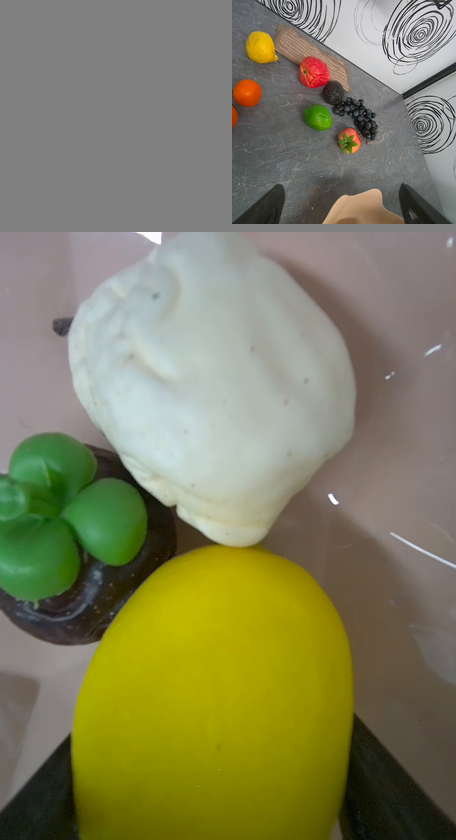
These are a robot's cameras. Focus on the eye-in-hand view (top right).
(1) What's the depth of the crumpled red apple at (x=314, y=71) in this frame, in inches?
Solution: Roughly 11.5 in.
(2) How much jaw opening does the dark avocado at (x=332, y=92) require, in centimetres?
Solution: Roughly 5.9 cm.
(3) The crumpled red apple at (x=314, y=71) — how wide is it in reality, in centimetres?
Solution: Roughly 7.5 cm.
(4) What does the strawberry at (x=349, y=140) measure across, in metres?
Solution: Roughly 0.052 m.
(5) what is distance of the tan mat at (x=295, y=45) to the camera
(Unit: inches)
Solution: Roughly 14.1 in.
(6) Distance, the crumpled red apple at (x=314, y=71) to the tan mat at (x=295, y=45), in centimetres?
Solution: Roughly 13.1 cm.
